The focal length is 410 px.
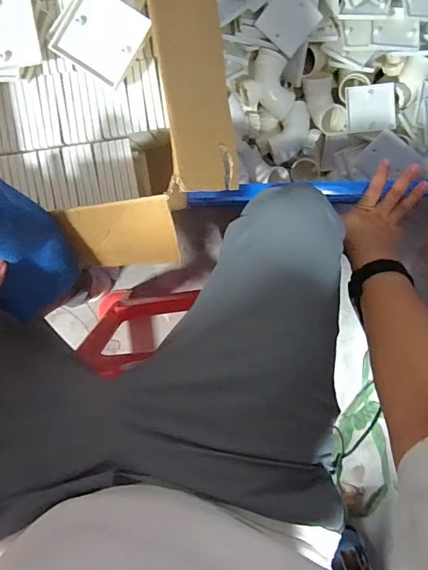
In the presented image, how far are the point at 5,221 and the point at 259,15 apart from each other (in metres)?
0.559

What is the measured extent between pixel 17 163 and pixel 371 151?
569mm

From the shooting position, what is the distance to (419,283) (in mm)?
975

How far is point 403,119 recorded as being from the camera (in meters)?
0.700

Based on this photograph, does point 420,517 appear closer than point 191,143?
Yes

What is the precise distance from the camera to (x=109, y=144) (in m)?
0.482

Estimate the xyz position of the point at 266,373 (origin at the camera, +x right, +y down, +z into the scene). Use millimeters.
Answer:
(56, 91, 429)

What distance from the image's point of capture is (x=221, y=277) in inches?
17.77

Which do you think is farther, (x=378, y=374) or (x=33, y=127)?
(x=33, y=127)

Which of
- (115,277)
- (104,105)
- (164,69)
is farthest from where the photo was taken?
(115,277)

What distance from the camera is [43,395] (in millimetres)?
465

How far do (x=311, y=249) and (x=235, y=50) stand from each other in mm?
450

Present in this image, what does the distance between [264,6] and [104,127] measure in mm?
384

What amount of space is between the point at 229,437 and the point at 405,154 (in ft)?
1.850

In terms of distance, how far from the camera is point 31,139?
0.485 metres

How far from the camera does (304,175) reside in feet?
2.679

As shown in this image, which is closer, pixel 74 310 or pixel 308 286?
pixel 308 286

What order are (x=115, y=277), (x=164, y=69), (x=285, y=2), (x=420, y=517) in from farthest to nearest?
(x=115, y=277), (x=285, y=2), (x=164, y=69), (x=420, y=517)

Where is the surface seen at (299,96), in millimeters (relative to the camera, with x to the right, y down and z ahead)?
(171, -380, 783)

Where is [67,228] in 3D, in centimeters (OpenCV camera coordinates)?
(-14.9, -5.8, 41.7)

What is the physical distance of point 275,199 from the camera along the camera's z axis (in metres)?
0.464

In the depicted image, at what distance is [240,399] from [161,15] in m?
0.389

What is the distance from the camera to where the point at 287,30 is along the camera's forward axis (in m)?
0.652
